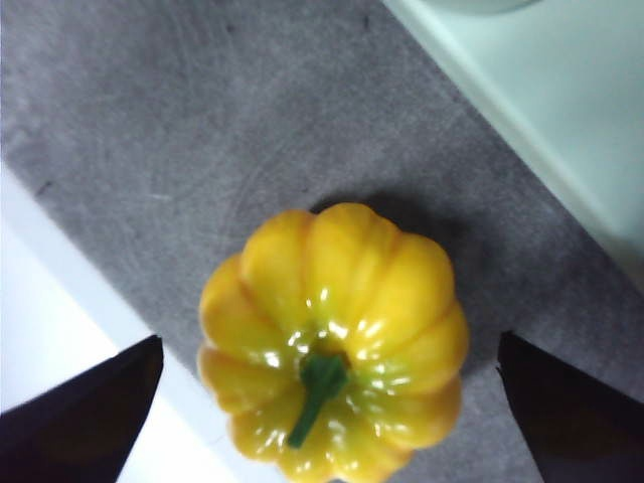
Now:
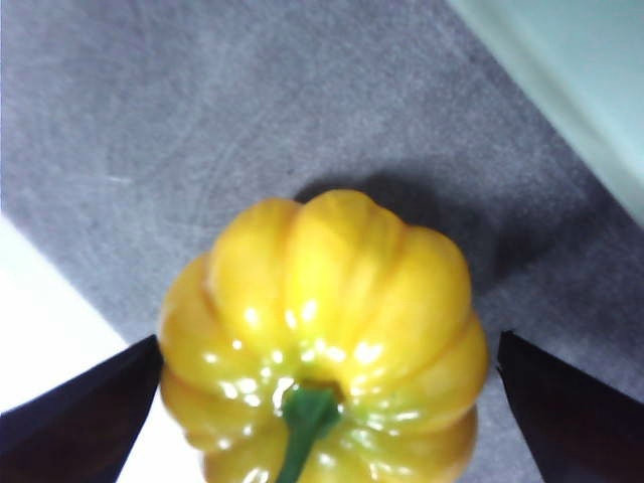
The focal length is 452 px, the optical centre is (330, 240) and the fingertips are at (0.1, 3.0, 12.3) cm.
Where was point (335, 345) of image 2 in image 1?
[344, 321]
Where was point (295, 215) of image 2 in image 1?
[311, 222]
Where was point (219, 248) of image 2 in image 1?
[252, 246]
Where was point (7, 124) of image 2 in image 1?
[67, 150]
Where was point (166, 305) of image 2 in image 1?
[207, 293]
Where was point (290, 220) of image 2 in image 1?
[308, 225]
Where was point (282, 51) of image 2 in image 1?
[300, 93]
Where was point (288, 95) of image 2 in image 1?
[304, 127]
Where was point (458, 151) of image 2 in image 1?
[445, 173]
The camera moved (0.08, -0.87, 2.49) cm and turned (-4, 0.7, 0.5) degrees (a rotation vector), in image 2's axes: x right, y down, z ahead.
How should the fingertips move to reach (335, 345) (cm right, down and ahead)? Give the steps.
In image 1: (344, 321)
Lens distortion: small
With the camera's turn undone = (344, 321) rotated by (4, -0.7, -0.5) degrees = (339, 289)
Shift in y = 289 - 345 = -56 px
Pixels from centre = 289 - 240 = 49 px
Depth = (focal length * move down - pixels from centre * move ahead) / shift = (452 * (-0.87) - 49 * 2.49) / (-56) = (-393.24 - 122.01) / (-56) = -515.25 / (-56) = 9.2 cm
Right of the camera = (x - centre x) * depth / focal length = (335 - 330) * 9.2 / 452 = 0.1 cm
Down from the camera = (y - centre y) * depth / focal length = (345 - 240) * 9.2 / 452 = 2.1 cm
From the fingertips = (right, down, depth) - fingertips = (0.1, 2.1, 9.2) - (0.1, 3.0, 12.3) = (0.0, -0.9, -3.1) cm
Between the fingers? no
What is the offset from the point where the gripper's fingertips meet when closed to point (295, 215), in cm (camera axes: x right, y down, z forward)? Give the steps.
In image 1: (311, 222)
Lens distortion: small
With the camera's turn undone = (311, 222) rotated by (4, -0.7, -0.5) degrees = (305, 190)
Shift in y = 190 - 215 = -25 px
Pixels from centre = 190 - 240 = -50 px
Depth = (focal length * move down - pixels from centre * move ahead) / shift = (452 * (-0.87) - (-50) * 2.49) / (-25) = (-393.24 - (-124.5)) / (-25) = -268.74 / (-25) = 10.7 cm
Right of the camera = (x - centre x) * depth / focal length = (295 - 330) * 10.7 / 452 = -0.8 cm
Down from the camera = (y - centre y) * depth / focal length = (215 - 240) * 10.7 / 452 = -0.6 cm
From the fingertips = (right, down, depth) - fingertips = (-0.8, -0.6, 10.7) - (0.1, 3.0, 12.3) = (-0.9, -3.6, -1.6) cm
Between the fingers? no
